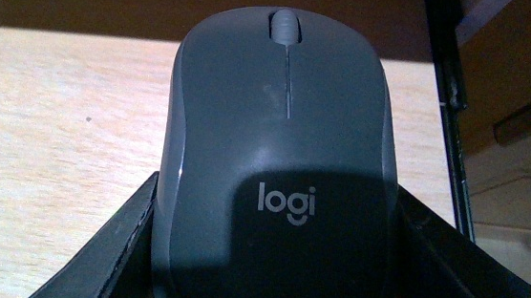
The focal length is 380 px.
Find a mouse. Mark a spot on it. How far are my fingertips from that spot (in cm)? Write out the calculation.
Where the fingertips would meet: pixel (263, 186), depth ~ 10.0 cm
Mouse: pixel (274, 223), depth ~ 7.5 cm
Forward = object depth - fingertip depth = 7.5 - 10.0 = -2.5 cm
Right of the fingertips ~ 0.0 cm
Down from the fingertips ~ 0.2 cm
Total distance = sqrt(forward**2 + right**2 + down**2) = sqrt((-2.5)**2 + 0.0**2 + 0.2**2) = 2.5 cm
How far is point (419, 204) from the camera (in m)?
0.08
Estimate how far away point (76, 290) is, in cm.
6.2
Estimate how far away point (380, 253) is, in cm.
7.7
